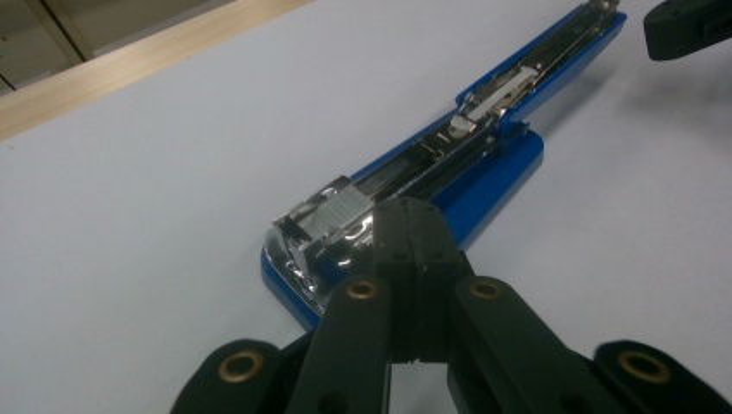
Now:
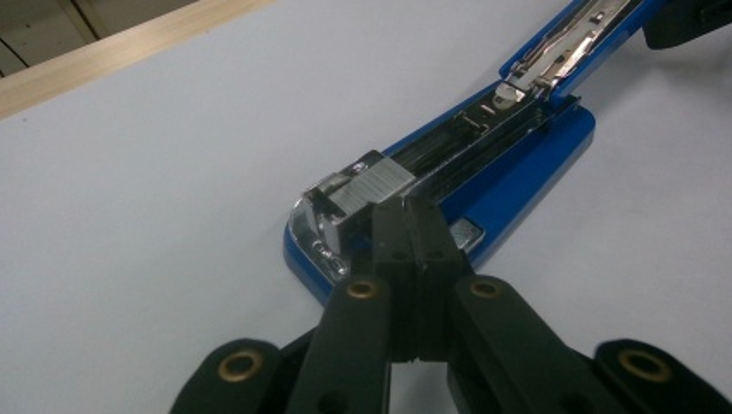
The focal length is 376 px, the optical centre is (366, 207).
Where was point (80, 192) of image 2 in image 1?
[67, 217]
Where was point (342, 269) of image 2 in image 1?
[312, 287]
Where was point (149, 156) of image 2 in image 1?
[133, 181]
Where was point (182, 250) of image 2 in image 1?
[166, 271]
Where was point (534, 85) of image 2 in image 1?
[486, 115]
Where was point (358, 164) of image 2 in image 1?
[327, 190]
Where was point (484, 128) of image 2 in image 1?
[440, 154]
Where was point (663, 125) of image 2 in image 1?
[605, 145]
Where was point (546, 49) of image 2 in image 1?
[496, 85]
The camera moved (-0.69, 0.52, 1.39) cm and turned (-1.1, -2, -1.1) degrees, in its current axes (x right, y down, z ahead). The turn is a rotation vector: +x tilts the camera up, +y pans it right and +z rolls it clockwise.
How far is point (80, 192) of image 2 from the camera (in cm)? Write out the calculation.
In image 1: (67, 217)
Lens distortion: small
With the camera's turn undone = (67, 217) rotated by (1.1, 2, 1.1) degrees = (88, 204)
Parallax in y = 204 - 192 = 12 px
Pixels from centre = 204 - 207 = -3 px
Depth = (focal length · move down - pixels from centre · move ahead) / parallax = (376 · 0.52 - (-3) · 1.39) / 12 = (195.52 - (-4.17)) / 12 = 199.69 / 12 = 16.6 cm
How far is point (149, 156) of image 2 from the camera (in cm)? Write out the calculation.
In image 1: (133, 181)
Lens distortion: small
With the camera's turn undone = (133, 181) rotated by (1.1, 2, 1.1) degrees = (151, 170)
Parallax in y = 170 - 156 = 14 px
Pixels from centre = 170 - 207 = -37 px
Depth = (focal length · move down - pixels from centre · move ahead) / parallax = (376 · 0.52 - (-37) · 1.39) / 14 = (195.52 - (-51.43)) / 14 = 246.95 / 14 = 17.6 cm
